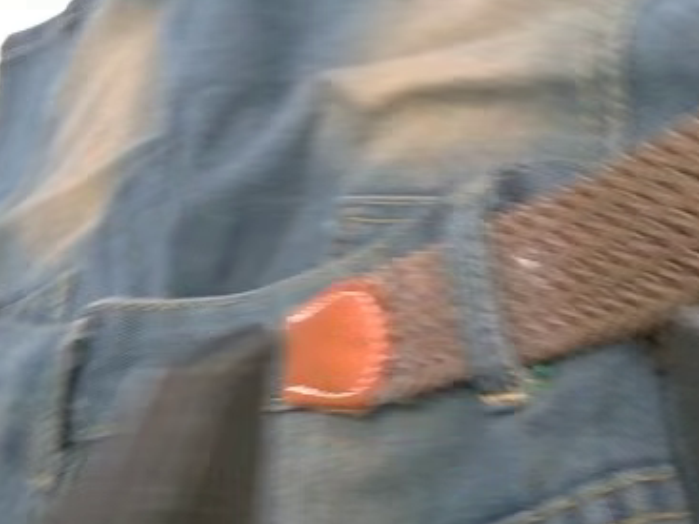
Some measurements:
ok so point <629, 460> and point <473, 383>, which one is further away from the camera in this shot
Reply in plain English.
Point <473, 383> is farther.
How far back from the lens is point <604, 366>? Reply in plain English.
About 0.143 m.
Which of these two is further from the camera: point <671, 170>, point <111, 155>? Reply in plain English.
I'd go with point <111, 155>.
Depth estimate for point <120, 100>, please. Reply in plain English.
That's 0.395 m.
How far is point <164, 248> from where the picture was taken? Reply in plain English.
It's roughly 0.297 m from the lens.
Point <164, 248> is how far from point <604, 366>? Reply in plain English.
Close to 0.197 m.
